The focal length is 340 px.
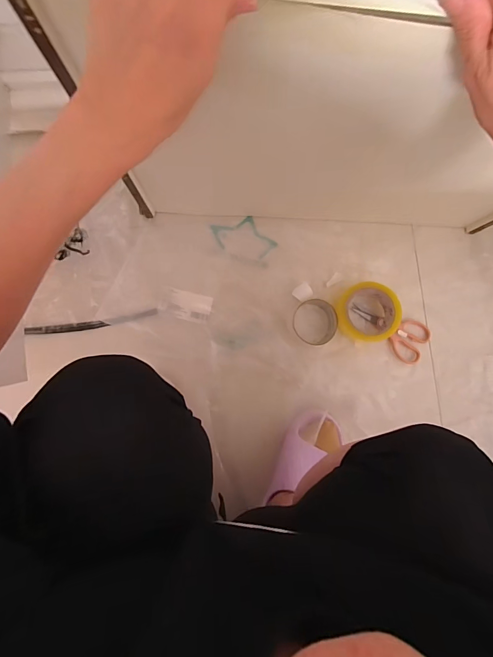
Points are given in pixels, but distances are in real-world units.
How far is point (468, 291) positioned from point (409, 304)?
102mm

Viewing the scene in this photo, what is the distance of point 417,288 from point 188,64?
53.8cm

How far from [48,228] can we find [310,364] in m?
0.44

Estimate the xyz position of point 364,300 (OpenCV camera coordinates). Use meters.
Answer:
(0.214, -0.051, 0.595)

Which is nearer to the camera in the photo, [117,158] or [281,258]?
[117,158]

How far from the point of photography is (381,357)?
0.59 m

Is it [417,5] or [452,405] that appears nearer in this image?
[417,5]

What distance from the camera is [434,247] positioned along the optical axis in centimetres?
59.5

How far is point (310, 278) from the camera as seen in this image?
1.919 feet

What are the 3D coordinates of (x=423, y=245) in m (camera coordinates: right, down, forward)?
(0.325, -0.152, 0.595)

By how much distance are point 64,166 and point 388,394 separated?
0.57 m

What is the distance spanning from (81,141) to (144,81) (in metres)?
0.05

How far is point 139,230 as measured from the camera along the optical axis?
0.57m

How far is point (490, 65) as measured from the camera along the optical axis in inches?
7.91

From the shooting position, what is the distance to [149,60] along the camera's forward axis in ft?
0.61

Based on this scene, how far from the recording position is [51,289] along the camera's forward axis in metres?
0.54

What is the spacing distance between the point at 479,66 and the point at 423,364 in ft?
1.59

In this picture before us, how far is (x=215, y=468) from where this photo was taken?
0.57 m

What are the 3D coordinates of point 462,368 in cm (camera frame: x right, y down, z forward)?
(38.3, 7.1, 58.7)

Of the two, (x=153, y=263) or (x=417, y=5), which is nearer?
(x=417, y=5)

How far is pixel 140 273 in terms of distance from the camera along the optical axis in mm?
555
